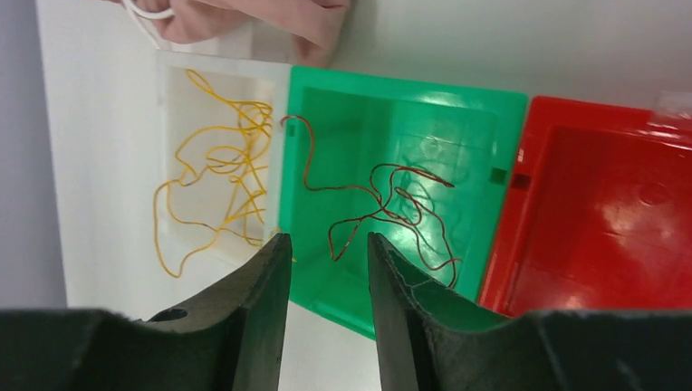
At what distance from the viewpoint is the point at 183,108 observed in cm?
28.5

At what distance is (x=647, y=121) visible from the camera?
141mm

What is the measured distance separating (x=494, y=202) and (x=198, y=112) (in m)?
0.228

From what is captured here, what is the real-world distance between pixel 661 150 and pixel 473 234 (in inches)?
4.24

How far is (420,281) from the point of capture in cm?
9.5

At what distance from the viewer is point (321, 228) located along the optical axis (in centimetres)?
26.6

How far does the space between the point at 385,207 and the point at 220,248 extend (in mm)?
151

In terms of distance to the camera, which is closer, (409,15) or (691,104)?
(691,104)

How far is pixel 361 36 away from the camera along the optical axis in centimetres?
27.0

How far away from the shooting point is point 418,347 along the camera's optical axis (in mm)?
62

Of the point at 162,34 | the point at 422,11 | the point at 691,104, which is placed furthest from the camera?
the point at 162,34

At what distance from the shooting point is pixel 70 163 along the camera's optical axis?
524mm

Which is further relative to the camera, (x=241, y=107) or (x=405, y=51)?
(x=241, y=107)

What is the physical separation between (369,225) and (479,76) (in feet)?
0.416

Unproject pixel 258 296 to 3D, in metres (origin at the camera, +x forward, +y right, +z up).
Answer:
(0.086, -0.019, -0.022)

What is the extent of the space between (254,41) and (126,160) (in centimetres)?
24.3

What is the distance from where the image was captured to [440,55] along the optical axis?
24.6 cm

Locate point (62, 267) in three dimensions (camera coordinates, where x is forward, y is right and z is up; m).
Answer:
(0.644, -0.484, -0.123)

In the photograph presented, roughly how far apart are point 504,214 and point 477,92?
0.053 meters

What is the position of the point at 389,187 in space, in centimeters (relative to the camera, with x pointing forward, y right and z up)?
(27.9, 3.1, 0.5)

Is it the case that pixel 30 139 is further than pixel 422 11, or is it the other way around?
pixel 30 139

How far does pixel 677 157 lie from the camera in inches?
7.75

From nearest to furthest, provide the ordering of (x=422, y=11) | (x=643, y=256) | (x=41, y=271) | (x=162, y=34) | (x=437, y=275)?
(x=643, y=256) → (x=422, y=11) → (x=437, y=275) → (x=162, y=34) → (x=41, y=271)
